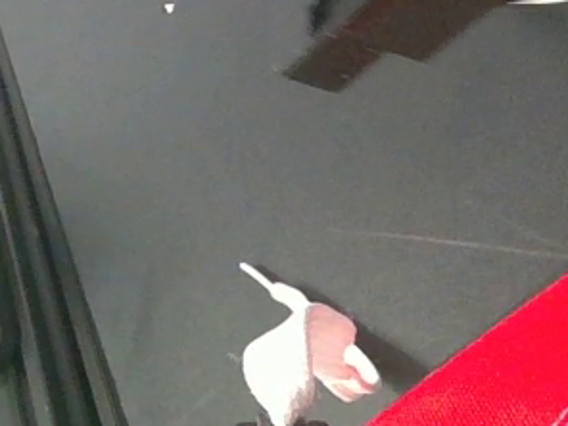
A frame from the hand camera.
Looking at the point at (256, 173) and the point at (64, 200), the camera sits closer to the point at (256, 173).
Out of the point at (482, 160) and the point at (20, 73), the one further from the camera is the point at (20, 73).
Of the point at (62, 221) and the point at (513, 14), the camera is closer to the point at (513, 14).
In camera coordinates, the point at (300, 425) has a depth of 8.8 cm.
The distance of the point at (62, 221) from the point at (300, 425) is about 30.3 cm.
